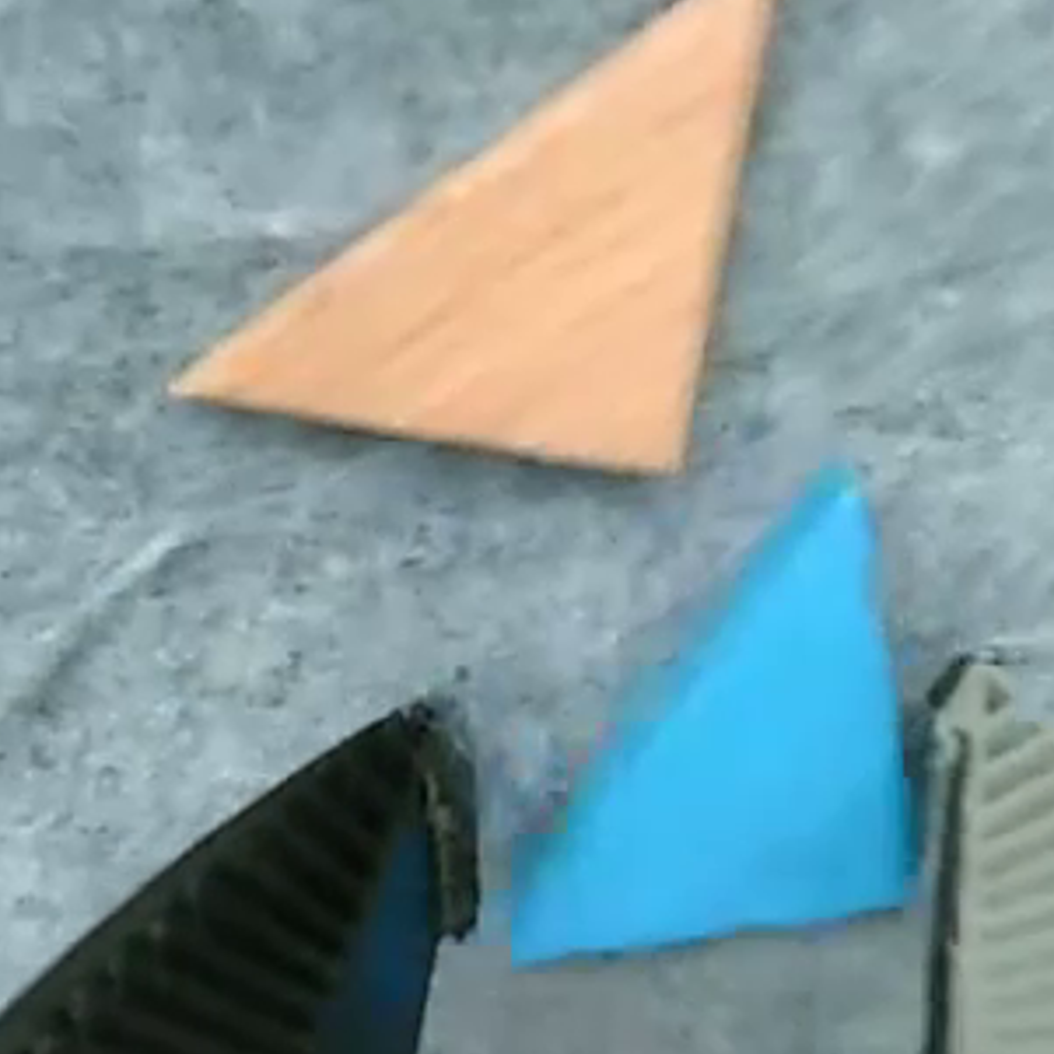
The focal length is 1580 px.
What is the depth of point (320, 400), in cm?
10.4
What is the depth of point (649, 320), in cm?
10.1
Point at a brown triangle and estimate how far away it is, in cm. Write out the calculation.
Location: (523, 313)
Opposite edges: (472, 159), (685, 446)
Apparent size = √((685 − 472)² + (446 − 159)²) = 357 px
Physical size ≈ 2.3 cm
Depth = focal length × physical size / apparent size = 1580 × 2.3 / 357 = 10.2 cm
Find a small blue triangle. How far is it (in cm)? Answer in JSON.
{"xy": [744, 803], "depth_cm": 11.9}
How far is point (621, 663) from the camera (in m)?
0.121
